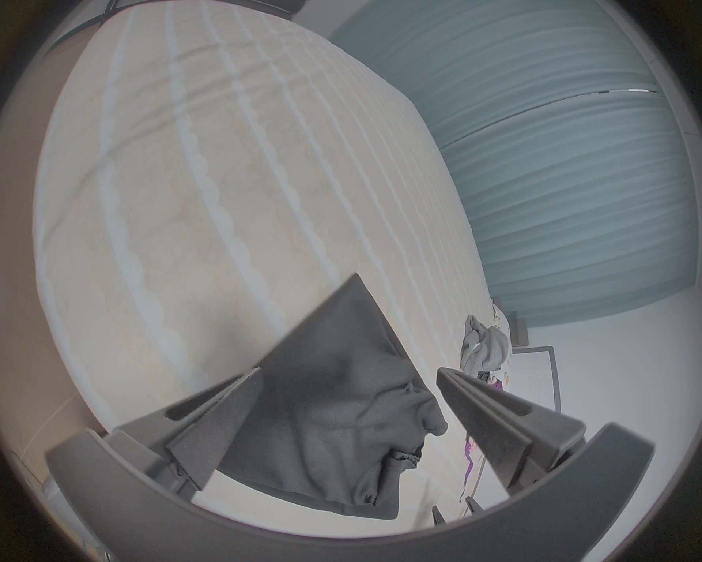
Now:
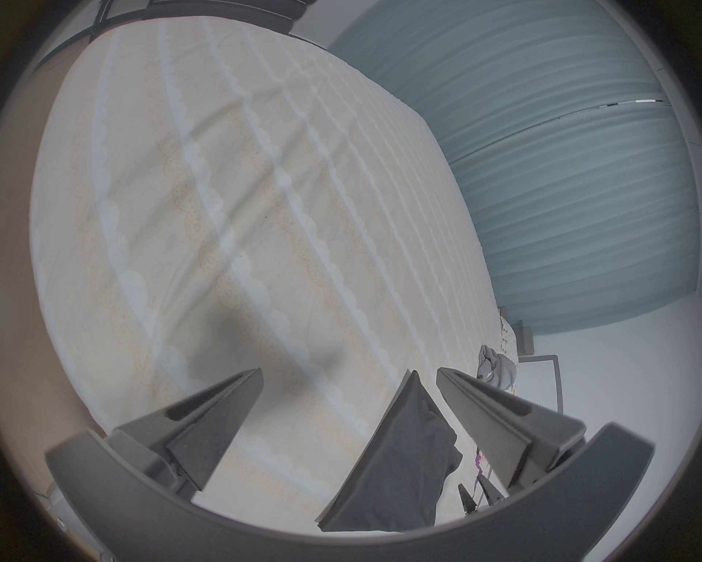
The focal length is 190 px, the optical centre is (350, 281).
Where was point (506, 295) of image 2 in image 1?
[500, 284]
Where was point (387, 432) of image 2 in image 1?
[314, 335]
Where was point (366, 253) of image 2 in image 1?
[312, 146]
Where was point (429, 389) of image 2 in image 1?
[392, 321]
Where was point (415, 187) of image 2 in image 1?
[388, 133]
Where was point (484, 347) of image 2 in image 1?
[471, 317]
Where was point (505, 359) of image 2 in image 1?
[495, 330]
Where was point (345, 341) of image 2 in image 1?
[267, 201]
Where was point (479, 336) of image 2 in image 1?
[465, 304]
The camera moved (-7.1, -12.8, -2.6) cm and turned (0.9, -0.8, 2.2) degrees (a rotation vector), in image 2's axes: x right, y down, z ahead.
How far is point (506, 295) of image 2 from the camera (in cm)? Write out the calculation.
Same point in image 1: (500, 284)
Lens distortion: too large to triangulate
Depth by eye ≈ 139.1 cm
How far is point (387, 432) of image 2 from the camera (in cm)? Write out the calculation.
Same point in image 1: (314, 335)
Lens distortion: too large to triangulate
Depth by eye ≈ 18.6 cm
